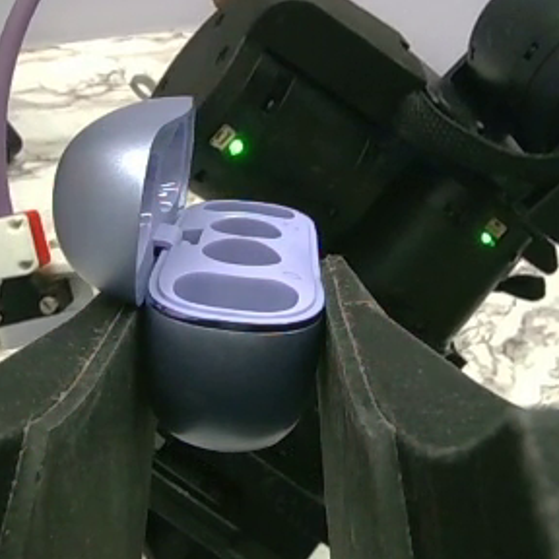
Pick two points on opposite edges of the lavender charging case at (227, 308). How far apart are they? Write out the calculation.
Real size ≈ 5.5 cm
Edge pixels: (117, 111), (293, 424)
Apparent size = √((293 − 117)² + (424 − 111)²) = 359 px
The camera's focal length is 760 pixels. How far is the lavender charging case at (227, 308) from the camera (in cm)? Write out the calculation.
Depth = focal length × real size ÷ apparent size = 760 × 5.5 ÷ 359 = 11.6 cm
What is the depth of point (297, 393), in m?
0.111
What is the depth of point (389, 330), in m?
0.103
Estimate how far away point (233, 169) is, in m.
0.203
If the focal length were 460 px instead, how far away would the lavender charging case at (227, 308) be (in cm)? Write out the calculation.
Depth = focal length × real size ÷ apparent size = 460 × 5.5 ÷ 359 = 7.0 cm
